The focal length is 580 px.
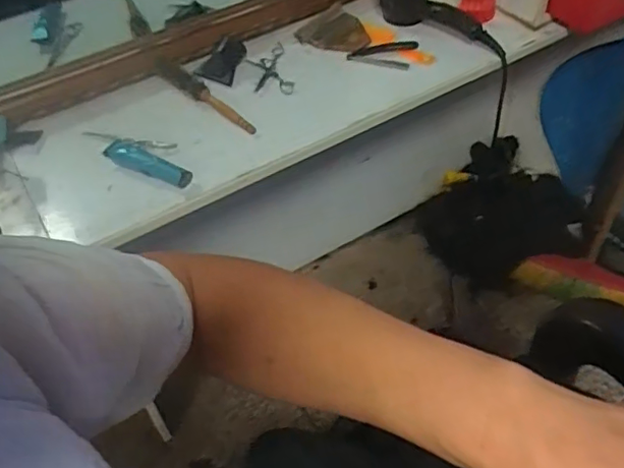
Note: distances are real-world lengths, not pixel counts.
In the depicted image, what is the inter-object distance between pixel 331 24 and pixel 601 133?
3.049ft

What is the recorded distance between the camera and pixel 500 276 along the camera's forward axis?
163.5 centimetres

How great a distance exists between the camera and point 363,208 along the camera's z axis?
160.4cm

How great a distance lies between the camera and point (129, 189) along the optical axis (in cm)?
89.0

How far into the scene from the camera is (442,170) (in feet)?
5.684

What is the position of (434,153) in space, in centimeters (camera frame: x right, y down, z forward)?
(34.4, -22.7, 164.4)

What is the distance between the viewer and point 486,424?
246mm

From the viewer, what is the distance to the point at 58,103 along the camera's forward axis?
1.005 metres

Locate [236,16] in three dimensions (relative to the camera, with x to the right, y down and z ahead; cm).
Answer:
(-13.5, -38.9, 105.6)

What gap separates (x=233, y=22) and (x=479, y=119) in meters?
0.856

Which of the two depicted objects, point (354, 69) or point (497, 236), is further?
point (497, 236)

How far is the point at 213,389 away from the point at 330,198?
54.6 centimetres

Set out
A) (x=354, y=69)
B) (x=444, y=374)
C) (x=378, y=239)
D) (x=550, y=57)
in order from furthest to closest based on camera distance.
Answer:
(x=378, y=239)
(x=550, y=57)
(x=354, y=69)
(x=444, y=374)

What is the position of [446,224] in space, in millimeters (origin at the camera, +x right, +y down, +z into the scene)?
(426, -30, 1846)

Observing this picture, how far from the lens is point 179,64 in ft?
3.394

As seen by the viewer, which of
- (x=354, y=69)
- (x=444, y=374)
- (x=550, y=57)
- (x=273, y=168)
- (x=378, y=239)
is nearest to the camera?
(x=444, y=374)

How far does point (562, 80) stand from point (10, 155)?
1376 millimetres

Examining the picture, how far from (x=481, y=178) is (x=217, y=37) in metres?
1.026

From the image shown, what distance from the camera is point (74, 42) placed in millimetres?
1184

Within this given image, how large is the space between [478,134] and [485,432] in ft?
5.151

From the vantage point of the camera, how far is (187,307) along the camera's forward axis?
1.037ft

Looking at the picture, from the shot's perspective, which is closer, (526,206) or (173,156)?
(173,156)

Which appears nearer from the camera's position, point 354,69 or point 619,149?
point 354,69
